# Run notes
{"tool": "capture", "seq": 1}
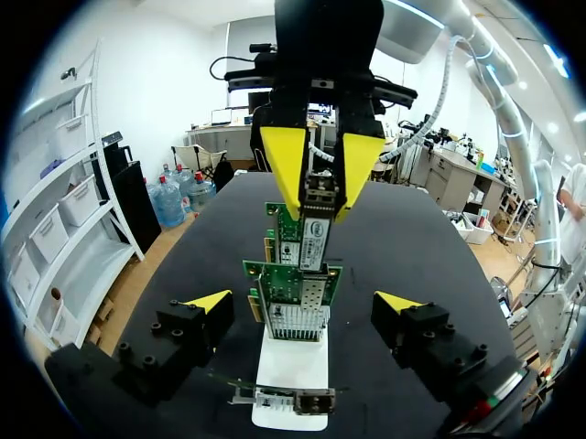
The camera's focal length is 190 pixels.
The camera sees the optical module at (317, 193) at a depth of 9 cm.
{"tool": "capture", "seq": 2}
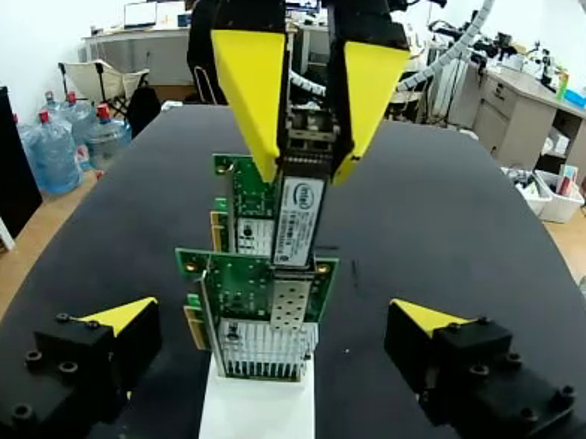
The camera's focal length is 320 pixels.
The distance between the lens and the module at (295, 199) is 10 cm.
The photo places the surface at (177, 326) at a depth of 25 cm.
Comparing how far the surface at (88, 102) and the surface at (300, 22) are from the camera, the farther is the surface at (300, 22).
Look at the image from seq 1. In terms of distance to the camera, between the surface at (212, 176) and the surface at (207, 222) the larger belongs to the surface at (212, 176).
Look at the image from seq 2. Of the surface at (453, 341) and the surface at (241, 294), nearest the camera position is the surface at (453, 341).
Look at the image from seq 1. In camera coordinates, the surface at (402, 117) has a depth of 232 cm.
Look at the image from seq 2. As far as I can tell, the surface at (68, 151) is 138 cm from the camera.
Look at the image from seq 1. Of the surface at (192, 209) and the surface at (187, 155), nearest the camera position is the surface at (192, 209).
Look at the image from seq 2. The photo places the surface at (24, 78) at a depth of 133 cm.
